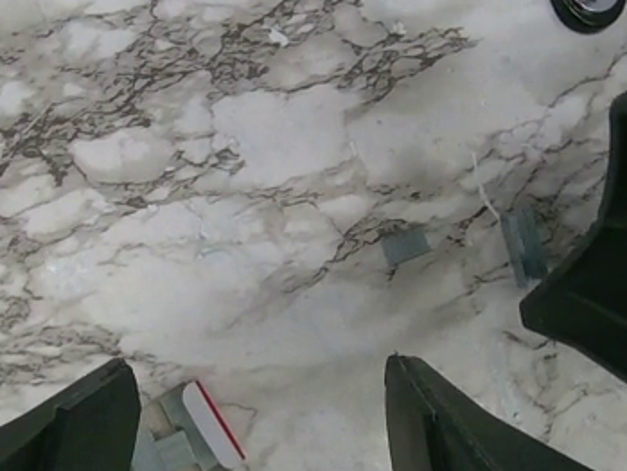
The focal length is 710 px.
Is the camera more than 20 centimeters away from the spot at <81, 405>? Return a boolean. false
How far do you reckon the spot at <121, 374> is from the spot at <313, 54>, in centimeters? 21.0
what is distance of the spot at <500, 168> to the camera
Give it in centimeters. 32.7
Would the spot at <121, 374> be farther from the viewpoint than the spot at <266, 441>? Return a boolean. false
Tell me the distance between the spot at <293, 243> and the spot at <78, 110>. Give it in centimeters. 10.3
